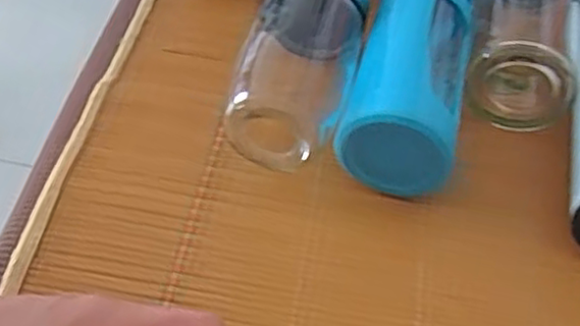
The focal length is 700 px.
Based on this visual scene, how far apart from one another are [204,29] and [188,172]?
0.468ft

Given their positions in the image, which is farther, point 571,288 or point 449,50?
point 449,50

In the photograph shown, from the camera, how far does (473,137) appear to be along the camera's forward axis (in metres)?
0.461

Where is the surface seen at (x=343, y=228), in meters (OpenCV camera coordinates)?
(0.030, 0.036, 0.405)

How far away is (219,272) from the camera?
38.6 cm

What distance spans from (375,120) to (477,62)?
0.101m

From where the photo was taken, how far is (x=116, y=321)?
28.1 cm

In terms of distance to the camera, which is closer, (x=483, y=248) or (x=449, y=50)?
(x=483, y=248)

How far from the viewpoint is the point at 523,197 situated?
0.420 m

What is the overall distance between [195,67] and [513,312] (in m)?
0.259

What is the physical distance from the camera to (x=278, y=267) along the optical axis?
388 millimetres

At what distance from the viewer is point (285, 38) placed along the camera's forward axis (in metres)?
0.468

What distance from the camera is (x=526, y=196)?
16.59 inches

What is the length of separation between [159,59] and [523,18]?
29.2 cm

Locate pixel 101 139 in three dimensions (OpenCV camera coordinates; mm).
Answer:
(-119, -16, 442)

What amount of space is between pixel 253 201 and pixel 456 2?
0.192 meters

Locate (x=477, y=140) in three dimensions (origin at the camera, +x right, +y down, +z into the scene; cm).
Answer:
(12.3, -1.6, 45.9)

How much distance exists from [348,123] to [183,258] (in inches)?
4.59

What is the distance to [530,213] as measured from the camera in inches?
16.29

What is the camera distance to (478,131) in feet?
1.520
